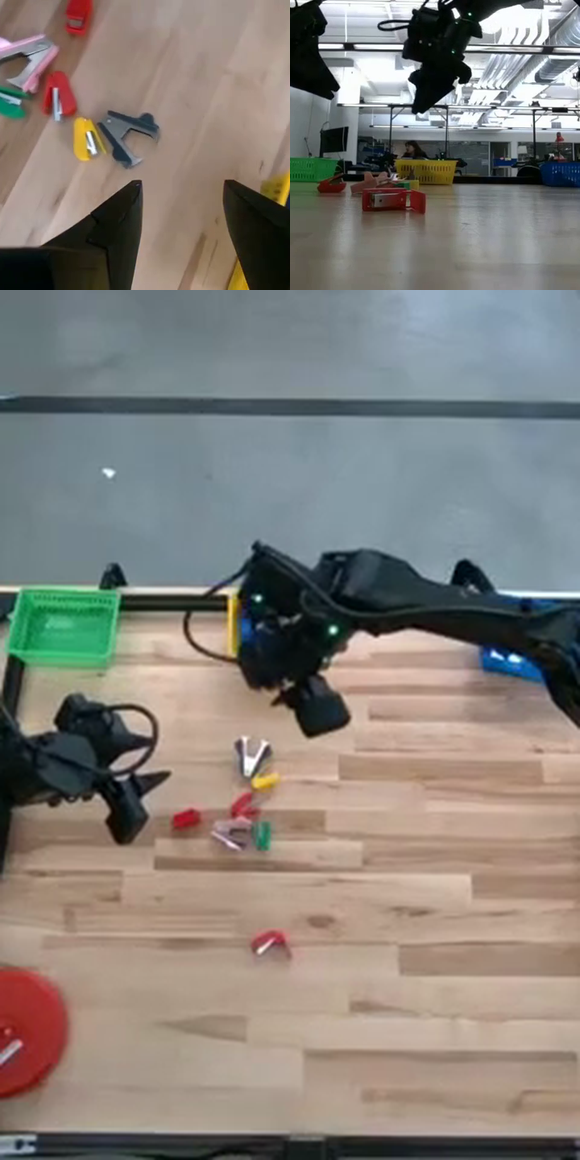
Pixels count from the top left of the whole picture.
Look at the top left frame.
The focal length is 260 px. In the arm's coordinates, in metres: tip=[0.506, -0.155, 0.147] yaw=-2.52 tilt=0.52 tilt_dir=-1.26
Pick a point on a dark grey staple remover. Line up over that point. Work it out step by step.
Dark grey staple remover: at (117, 128)
Spot straight below the gripper: (147, 184)
Error right in the image ~ -0.030 m
Error up in the image ~ 0.051 m
Image right, in the arm's axes = (cos(yaw), sin(yaw)) = (cos(-2.52), sin(-2.52)) = (-0.813, -0.582)
Image up, in the arm's axes = (-sin(yaw), cos(yaw)) = (0.582, -0.813)
Move = error right * image right + error up * image up = -0.030 * (-0.813, -0.582) + 0.051 * (0.582, -0.813) = (0.054, -0.024) m
Goal = tip + move = (0.506, -0.155) + (0.054, -0.024) = (0.560, -0.179) m
Distance to move = sqrt(0.054**2 + (-0.024)**2) = 0.059 m
Already lined up (within 0.02 m)? 0.059 >= 0.02, so no
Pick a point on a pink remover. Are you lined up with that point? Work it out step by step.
Pink remover: at (20, 52)
Spot straight below the gripper: (147, 184)
Error right in the image ~ -0.117 m
Error up in the image ~ 0.117 m
Image right, in the arm's axes = (cos(yaw), sin(yaw)) = (cos(-2.52), sin(-2.52)) = (-0.813, -0.582)
Image up, in the arm's axes = (-sin(yaw), cos(yaw)) = (0.582, -0.813)
Move = error right * image right + error up * image up = -0.117 * (-0.813, -0.582) + 0.117 * (0.582, -0.813) = (0.163, -0.027) m
Goal = tip + move = (0.506, -0.155) + (0.163, -0.027) = (0.669, -0.182) m
Distance to move = sqrt(0.163**2 + (-0.027)**2) = 0.165 m
Lined up (within 0.02 m)? 0.165 >= 0.02, so no
